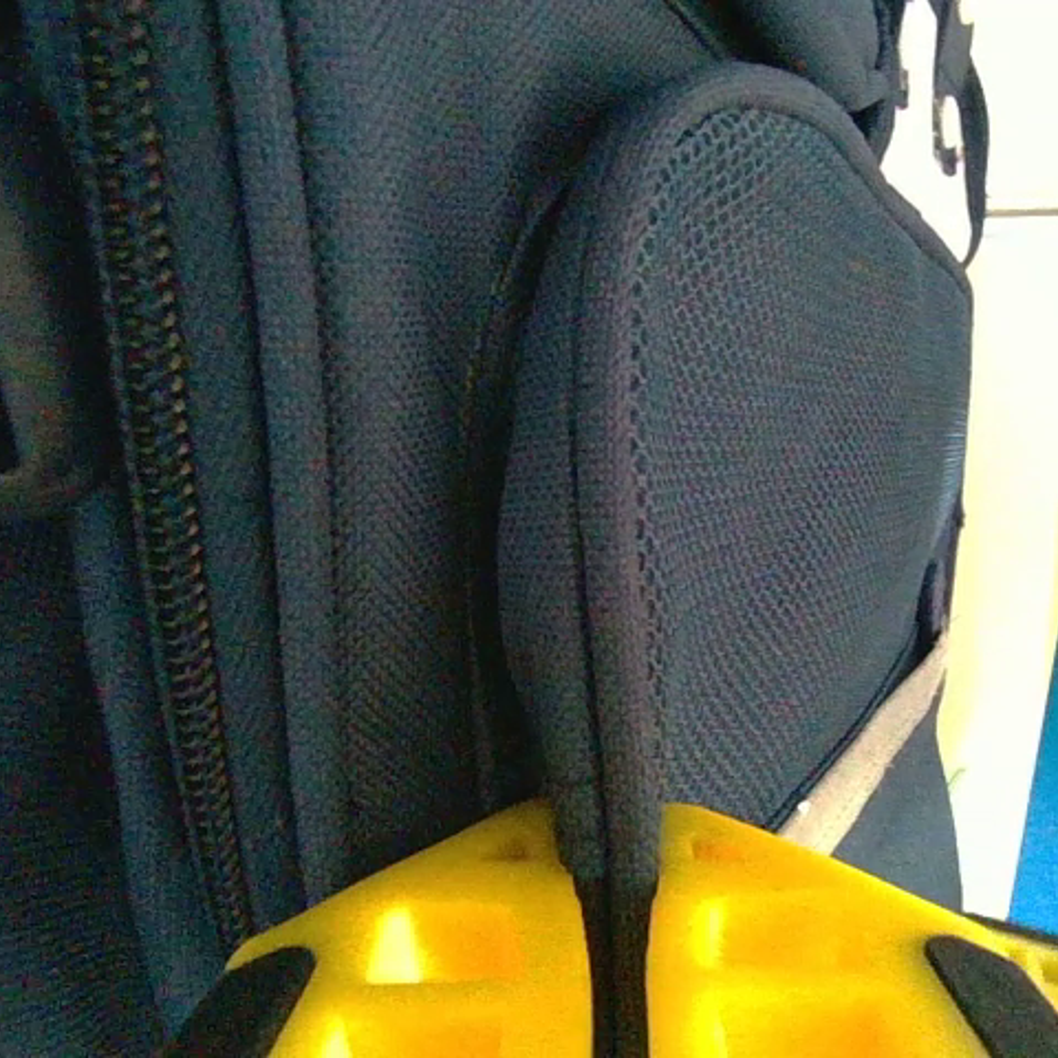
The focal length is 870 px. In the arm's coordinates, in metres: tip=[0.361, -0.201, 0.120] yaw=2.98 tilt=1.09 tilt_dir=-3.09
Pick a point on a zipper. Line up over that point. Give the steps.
Zipper: at (115, 60)
Where the gripper would land: (619, 850)
Error right in the image ≈ -0.030 m
Error up in the image ≈ 0.074 m
Image right, in the arm's axes = (cos(yaw), sin(yaw)) = (cos(2.98), sin(2.98)) = (-0.987, 0.161)
Image up, in the arm's axes = (-sin(yaw), cos(yaw)) = (-0.161, -0.987)
Move = error right · image right + error up · image up = -0.030 · (-0.987, 0.161) + 0.074 · (-0.161, -0.987) = (0.018, -0.078) m
Target = tip + move = (0.361, -0.201) + (0.018, -0.078) = (0.379, -0.279) m
Length of the move = √(0.018² + (-0.078)²) = 0.080 m
Already lined up (within 0.02 m)? 0.080 ≥ 0.02, so no
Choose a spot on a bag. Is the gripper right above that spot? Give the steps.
Bag: at (439, 435)
Where the gripper would land: (619, 850)
Error right in the image ≈ -0.008 m
Error up in the image ≈ 0.045 m
Image right, in the arm's axes = (cos(yaw), sin(yaw)) = (cos(2.98), sin(2.98)) = (-0.987, 0.161)
Image up, in the arm's axes = (-sin(yaw), cos(yaw)) = (-0.161, -0.987)
Move = error right · image right + error up · image up = -0.008 · (-0.987, 0.161) + 0.045 · (-0.161, -0.987) = (0.001, -0.046) m
Target = tip + move = (0.361, -0.201) + (0.001, -0.046) = (0.362, -0.247) m
Length of the move = √(0.001² + (-0.046)²) = 0.046 m
Lined up (within 0.02 m)? 0.046 ≥ 0.02, so no
